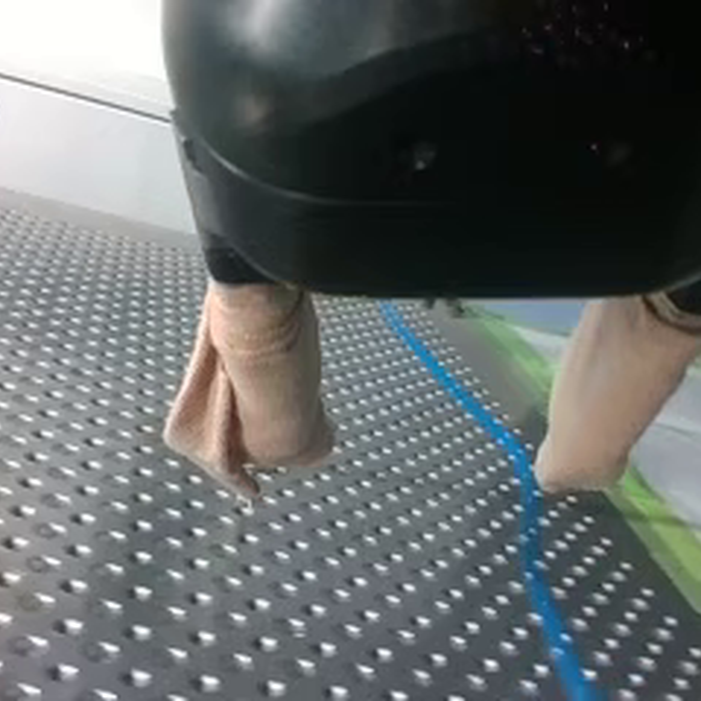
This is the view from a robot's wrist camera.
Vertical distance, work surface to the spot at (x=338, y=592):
0.0 cm.
